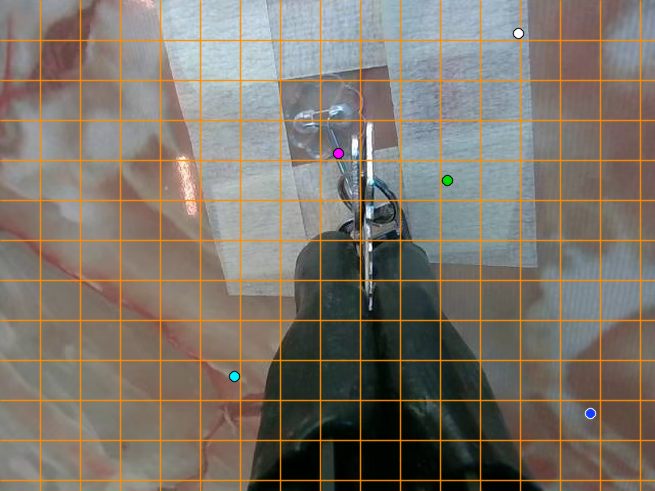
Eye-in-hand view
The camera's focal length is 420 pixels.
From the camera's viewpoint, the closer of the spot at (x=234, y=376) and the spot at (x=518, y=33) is the spot at (x=518, y=33).
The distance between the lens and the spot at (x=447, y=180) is 5 inches.
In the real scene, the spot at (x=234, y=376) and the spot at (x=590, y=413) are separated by 5 inches, point to point.
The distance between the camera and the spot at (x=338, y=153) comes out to 5 inches.
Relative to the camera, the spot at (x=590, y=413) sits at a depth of 5 inches.
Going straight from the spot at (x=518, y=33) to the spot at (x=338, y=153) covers 2 inches.
